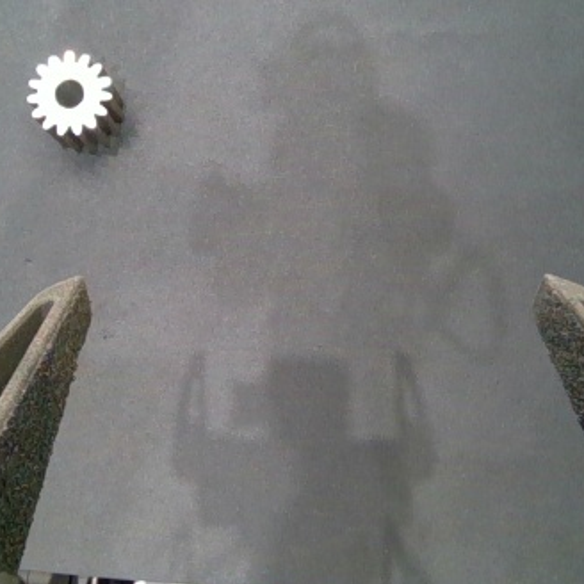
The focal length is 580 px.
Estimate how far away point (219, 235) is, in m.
0.303
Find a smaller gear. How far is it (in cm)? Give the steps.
Pixel: (79, 113)
Endpoints: (41, 125), (110, 79)
Size in the image = √((110 − 41)² + (125 − 79)²) = 83 px
Physical size ≈ 4.1 cm
Depth = focal length × physical size / size in the image = 580 × 4.1 / 83 = 28.7 cm
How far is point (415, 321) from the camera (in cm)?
29.8
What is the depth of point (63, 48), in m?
0.310
